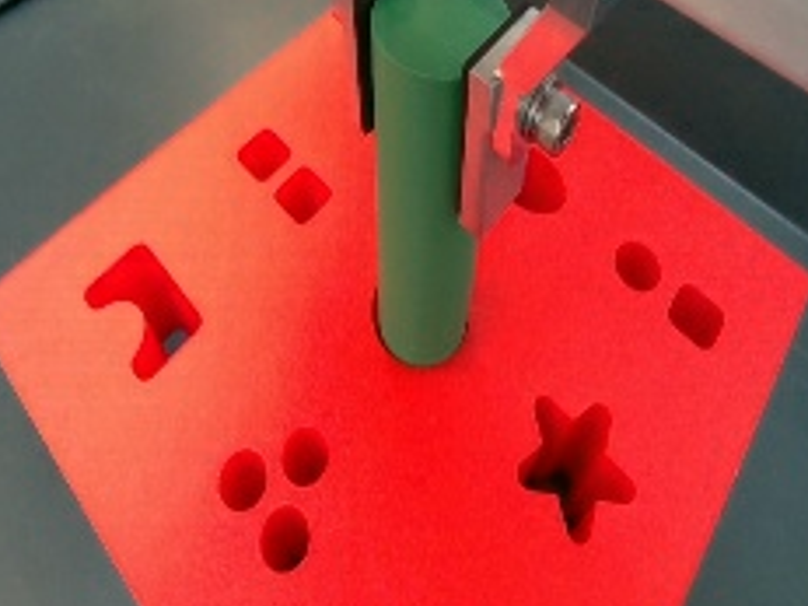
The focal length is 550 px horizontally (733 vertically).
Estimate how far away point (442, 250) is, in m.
0.15
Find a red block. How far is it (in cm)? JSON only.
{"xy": [295, 509], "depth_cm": 17.0}
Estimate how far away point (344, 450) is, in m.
0.18
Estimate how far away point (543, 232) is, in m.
0.22
